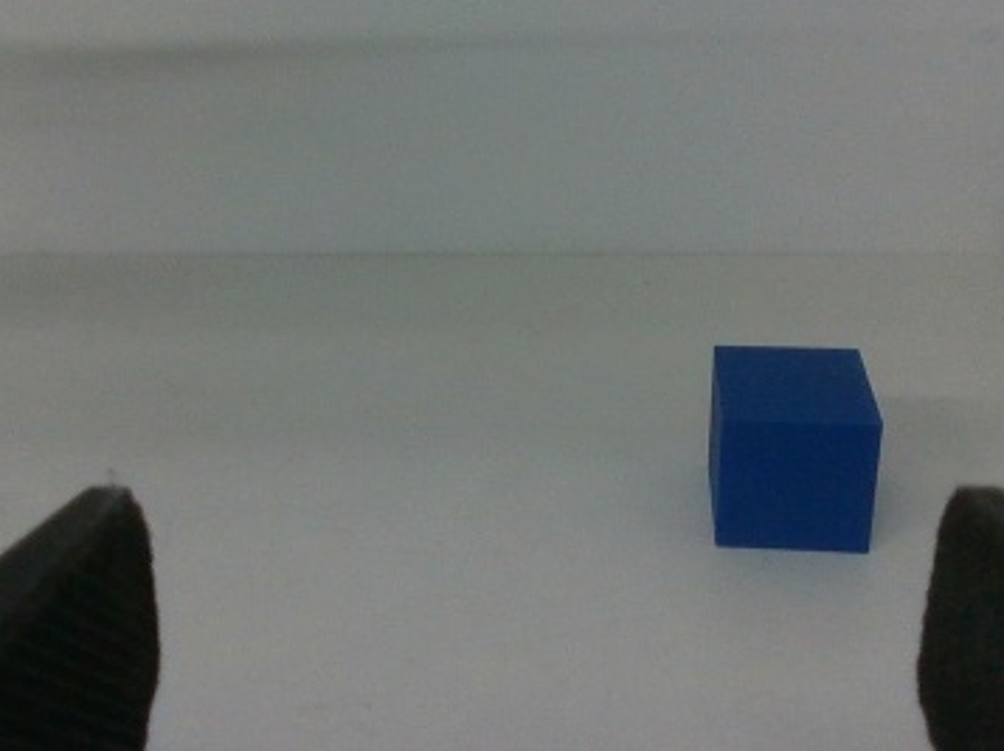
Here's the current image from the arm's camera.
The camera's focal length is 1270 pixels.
From which side should air be blown at the blue cube @ (x=794, y=412) to move it toward the photo's middle, left or right?
right
If I poke the blue cube @ (x=794, y=412) on its right side, will it slide toward the centre of the photo?
yes
